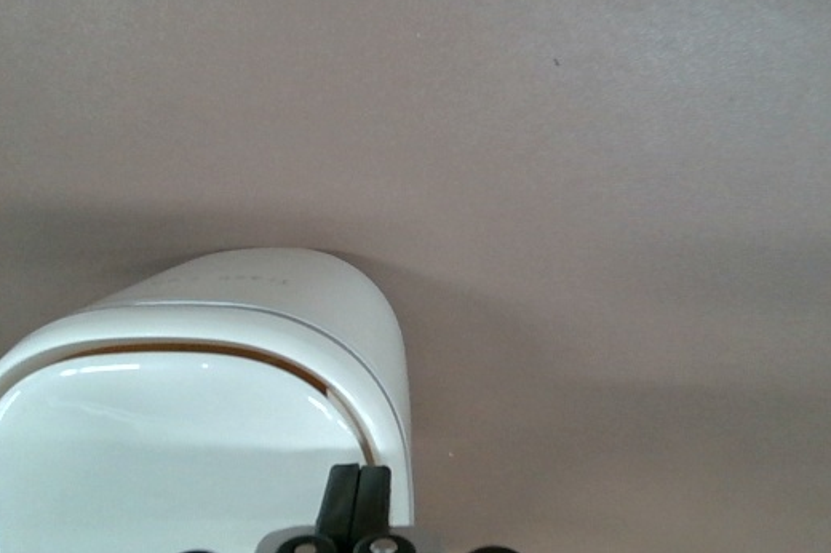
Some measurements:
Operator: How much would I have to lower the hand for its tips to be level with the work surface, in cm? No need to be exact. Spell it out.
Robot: fifteen centimetres
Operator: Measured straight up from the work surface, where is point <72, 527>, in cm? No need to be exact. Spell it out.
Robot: fourteen centimetres
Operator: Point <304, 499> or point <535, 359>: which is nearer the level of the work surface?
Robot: point <535, 359>
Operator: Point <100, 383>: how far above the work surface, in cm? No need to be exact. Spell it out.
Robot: fourteen centimetres
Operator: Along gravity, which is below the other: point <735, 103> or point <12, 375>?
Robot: point <735, 103>
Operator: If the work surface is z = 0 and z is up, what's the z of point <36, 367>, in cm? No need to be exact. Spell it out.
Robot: thirteen centimetres
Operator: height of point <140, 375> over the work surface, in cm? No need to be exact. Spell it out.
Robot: fourteen centimetres
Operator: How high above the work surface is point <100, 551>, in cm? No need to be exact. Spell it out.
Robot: fourteen centimetres
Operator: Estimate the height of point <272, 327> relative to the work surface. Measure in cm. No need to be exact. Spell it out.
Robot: thirteen centimetres
